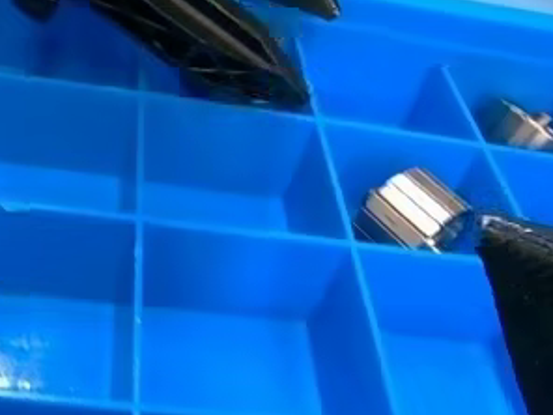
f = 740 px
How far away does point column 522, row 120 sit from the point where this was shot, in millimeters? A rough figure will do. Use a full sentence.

The camera sees point column 522, row 120 at a depth of 253 mm.

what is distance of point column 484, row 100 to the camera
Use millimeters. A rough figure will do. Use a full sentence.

The distance between the lens and point column 484, row 100 is 262 mm.

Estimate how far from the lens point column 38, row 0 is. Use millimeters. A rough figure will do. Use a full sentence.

Point column 38, row 0 appears at a camera distance of 183 mm.

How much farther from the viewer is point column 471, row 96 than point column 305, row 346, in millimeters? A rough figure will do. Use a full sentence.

The distance from the camera to point column 471, row 96 exceeds that to point column 305, row 346 by 64 mm.

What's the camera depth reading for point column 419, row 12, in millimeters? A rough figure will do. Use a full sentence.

The camera's distance to point column 419, row 12 comes out to 242 mm.

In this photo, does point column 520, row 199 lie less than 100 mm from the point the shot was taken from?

nope

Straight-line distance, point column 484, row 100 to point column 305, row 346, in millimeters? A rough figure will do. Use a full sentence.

Between point column 484, row 100 and point column 305, row 346, the distance is 116 mm.

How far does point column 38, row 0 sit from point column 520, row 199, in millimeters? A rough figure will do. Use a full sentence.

From point column 520, row 199 to point column 38, row 0 it is 152 mm.

